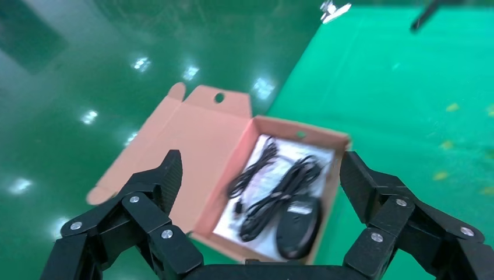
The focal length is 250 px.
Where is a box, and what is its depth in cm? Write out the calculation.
Location: (206, 126)
Edge pixels: (196, 239), (249, 100)
Apparent size = sqrt((249 - 196)^2 + (239 - 100)^2) = 149 px
True size: about 26.1 cm
Depth = focal length * true size / apparent size = 250 * 26.1 / 149 = 43.8 cm
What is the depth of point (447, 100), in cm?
42.4
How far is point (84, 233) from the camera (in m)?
0.09
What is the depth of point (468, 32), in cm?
48.4
